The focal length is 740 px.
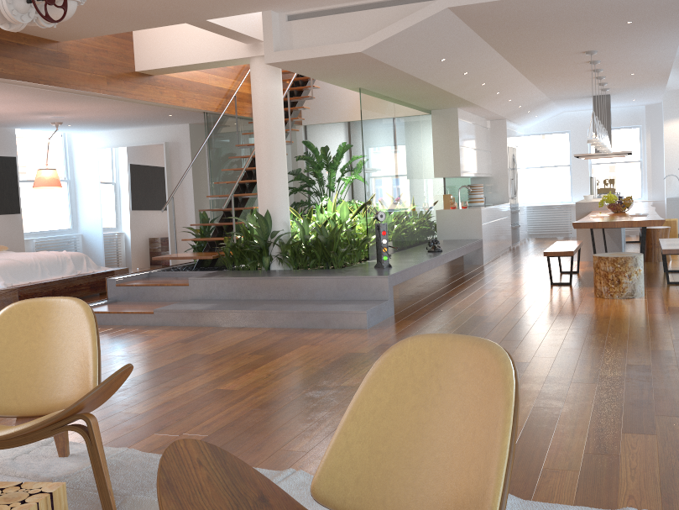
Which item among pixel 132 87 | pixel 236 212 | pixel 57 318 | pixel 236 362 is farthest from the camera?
pixel 236 212

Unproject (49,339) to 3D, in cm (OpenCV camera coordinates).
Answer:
(-124, 36, 323)

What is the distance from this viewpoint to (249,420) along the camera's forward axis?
382 cm

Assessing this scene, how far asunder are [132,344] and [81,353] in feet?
9.72

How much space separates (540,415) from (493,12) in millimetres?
3618

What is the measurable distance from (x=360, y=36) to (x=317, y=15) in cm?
46

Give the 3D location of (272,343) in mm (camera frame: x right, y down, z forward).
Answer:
(-518, 681, 5792)

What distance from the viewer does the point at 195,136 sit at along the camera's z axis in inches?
468

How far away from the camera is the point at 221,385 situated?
4.58 m

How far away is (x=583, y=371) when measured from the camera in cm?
438

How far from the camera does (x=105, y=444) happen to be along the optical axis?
3.59 meters

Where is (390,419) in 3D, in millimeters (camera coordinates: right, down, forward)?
(134, 429, 1951)

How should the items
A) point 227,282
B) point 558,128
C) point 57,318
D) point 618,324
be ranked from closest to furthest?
1. point 57,318
2. point 618,324
3. point 227,282
4. point 558,128

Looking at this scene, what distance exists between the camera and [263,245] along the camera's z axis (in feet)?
25.2

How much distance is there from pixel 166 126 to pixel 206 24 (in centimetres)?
542

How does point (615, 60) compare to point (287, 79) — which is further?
point (287, 79)

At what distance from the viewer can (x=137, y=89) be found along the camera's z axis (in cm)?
821

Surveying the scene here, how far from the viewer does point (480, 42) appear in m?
7.12

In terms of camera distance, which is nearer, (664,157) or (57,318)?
(57,318)

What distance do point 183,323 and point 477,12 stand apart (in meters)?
3.71

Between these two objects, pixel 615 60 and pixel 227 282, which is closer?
pixel 227 282

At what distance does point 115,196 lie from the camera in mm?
12257

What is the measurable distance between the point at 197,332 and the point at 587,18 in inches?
170
